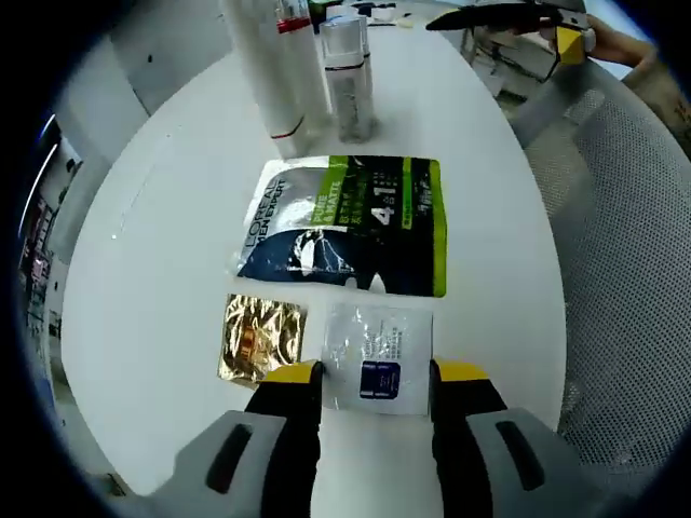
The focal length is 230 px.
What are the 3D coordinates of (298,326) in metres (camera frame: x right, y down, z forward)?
(-0.044, 0.039, 0.137)

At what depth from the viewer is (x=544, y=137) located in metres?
0.182

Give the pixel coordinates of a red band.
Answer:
[293, 24]

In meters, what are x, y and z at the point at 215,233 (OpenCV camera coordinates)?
(-0.135, -0.028, 0.168)

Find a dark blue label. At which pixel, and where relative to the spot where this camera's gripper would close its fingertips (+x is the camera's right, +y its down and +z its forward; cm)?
(375, 367), offset (0.7, 1.0, 0.1)

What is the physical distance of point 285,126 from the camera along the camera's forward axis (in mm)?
155

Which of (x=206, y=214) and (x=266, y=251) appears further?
(x=206, y=214)

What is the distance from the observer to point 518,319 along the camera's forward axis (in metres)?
0.129

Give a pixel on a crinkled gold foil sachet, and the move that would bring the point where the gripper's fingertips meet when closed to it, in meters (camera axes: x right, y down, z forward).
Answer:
(259,340), offset (-0.070, 0.000, 0.010)

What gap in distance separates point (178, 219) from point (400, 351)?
25.2cm

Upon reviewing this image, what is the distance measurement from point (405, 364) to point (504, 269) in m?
0.096

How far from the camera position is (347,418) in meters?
0.114

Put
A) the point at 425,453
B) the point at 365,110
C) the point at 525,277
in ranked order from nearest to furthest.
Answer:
the point at 425,453, the point at 525,277, the point at 365,110

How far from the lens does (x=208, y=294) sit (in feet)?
0.486

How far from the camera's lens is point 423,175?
172 millimetres

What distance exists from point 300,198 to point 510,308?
175mm

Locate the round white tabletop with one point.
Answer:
(173, 217)

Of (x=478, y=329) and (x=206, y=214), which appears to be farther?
(x=206, y=214)

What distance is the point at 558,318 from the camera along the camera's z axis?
0.126 meters

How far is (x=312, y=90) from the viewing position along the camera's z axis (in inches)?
6.61

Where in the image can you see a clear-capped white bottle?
(348, 76)

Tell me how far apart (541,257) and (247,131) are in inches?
13.62
